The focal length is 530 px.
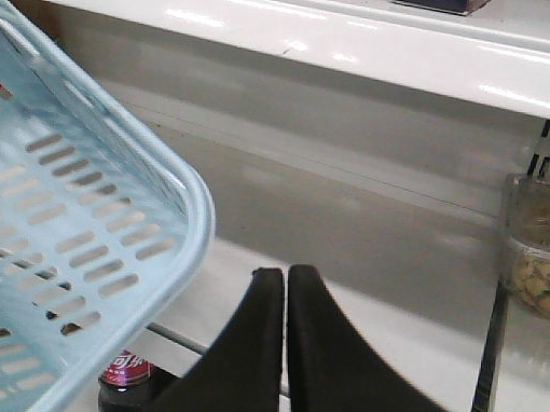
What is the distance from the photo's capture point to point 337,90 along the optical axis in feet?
2.178

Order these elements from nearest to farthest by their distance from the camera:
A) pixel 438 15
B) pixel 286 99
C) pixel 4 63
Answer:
1. pixel 438 15
2. pixel 4 63
3. pixel 286 99

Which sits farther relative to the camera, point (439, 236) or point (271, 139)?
point (271, 139)

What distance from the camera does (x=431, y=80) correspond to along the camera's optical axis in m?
0.257

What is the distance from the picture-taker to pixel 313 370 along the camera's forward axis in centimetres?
7.9

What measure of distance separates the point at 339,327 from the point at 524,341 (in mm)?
468

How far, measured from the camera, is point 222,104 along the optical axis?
760mm

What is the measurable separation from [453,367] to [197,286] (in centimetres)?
24.2

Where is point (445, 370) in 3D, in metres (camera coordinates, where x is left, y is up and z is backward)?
(-0.144, -0.138, -0.460)

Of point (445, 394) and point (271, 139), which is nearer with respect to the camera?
point (445, 394)

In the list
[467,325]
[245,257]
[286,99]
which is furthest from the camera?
[286,99]

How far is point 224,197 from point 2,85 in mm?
300

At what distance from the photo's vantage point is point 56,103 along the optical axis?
0.466 meters

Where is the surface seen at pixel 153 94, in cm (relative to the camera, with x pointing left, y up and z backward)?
(18.7, 17.3, -82.0)

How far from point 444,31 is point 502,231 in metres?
0.299

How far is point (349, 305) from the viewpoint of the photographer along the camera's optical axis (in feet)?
1.698

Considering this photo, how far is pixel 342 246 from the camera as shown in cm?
59.8

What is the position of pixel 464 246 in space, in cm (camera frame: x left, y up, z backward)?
(-21.8, -4.6, -61.9)

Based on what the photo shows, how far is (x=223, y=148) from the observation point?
30.76 inches

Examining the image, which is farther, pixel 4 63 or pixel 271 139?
pixel 271 139

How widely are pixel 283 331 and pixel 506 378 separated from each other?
0.423 m

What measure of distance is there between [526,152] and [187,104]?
1.535 feet

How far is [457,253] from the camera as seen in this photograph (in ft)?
1.980
